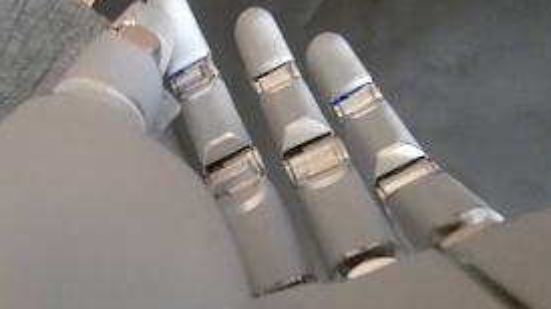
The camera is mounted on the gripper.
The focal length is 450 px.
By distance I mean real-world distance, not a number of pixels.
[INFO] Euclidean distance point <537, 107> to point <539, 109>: 0.2 centimeters
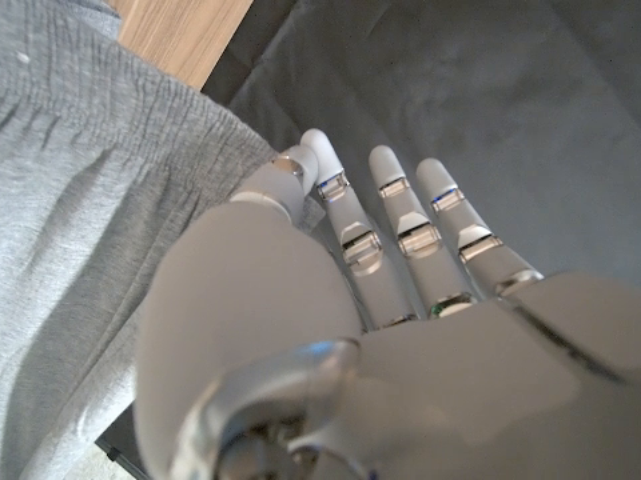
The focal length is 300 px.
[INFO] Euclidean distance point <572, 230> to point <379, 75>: 31.7 centimeters
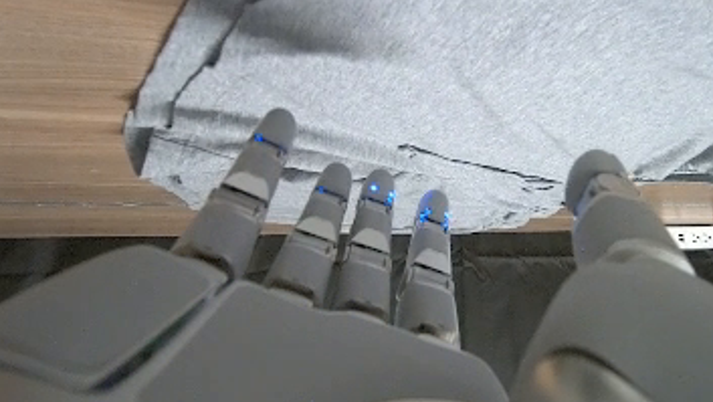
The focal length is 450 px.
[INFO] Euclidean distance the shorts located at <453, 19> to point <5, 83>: 23.8 centimeters
